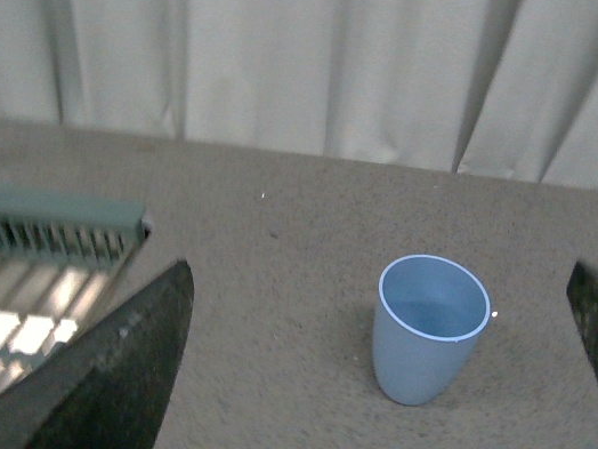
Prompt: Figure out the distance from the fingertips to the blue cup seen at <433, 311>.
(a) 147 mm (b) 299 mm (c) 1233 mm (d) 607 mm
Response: b

